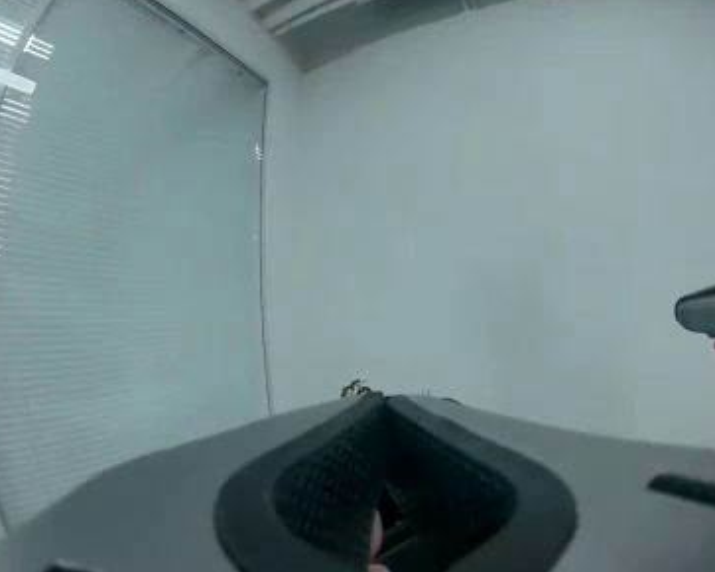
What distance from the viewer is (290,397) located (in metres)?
1.460

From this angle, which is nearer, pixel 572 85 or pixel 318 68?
pixel 572 85

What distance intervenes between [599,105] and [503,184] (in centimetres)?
59.4

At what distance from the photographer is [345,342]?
4.889ft

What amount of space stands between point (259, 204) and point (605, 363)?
169.4cm

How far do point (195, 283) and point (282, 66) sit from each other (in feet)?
4.701

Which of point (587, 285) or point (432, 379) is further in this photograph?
point (432, 379)

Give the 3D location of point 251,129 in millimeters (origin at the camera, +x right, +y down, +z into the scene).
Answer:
(-558, -788, 1354)

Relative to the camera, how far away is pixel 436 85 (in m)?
1.274

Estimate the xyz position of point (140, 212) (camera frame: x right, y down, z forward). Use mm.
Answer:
(-753, -237, 890)

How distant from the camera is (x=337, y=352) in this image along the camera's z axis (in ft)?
4.962

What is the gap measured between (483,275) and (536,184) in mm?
454

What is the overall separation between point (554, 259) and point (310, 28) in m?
2.229

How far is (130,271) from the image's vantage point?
0.861 meters

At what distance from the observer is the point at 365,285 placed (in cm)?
144.5

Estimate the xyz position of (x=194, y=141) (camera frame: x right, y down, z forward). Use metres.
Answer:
(-0.694, -0.586, 1.073)

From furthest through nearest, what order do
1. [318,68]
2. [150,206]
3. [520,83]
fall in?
[318,68]
[520,83]
[150,206]

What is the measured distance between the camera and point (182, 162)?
3.378 feet

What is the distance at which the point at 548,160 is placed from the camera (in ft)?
3.401

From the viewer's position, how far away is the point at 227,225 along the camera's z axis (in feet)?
4.030

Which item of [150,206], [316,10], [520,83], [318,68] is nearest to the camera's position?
[150,206]

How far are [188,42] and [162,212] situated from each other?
0.819 metres

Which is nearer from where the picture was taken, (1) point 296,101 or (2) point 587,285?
(2) point 587,285
